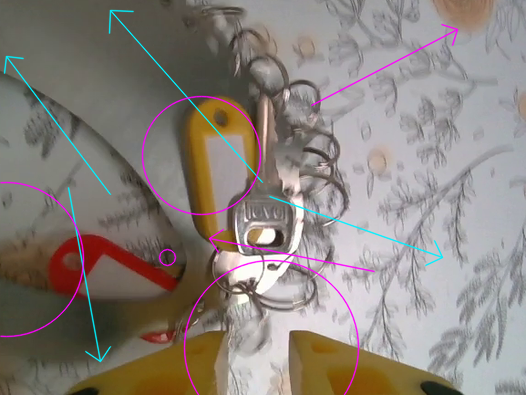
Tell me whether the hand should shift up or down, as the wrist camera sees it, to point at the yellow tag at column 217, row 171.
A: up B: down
A
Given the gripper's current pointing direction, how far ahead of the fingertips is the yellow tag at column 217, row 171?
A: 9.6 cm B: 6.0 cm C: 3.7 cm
C
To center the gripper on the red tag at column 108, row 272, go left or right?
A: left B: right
A
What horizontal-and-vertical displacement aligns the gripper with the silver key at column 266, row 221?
Right: 0.3 cm; up: 2.0 cm
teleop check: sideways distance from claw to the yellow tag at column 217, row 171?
Left: 1.3 cm
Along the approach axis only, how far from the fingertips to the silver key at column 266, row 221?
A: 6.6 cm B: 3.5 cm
B
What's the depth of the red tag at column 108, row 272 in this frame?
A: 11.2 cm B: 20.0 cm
A
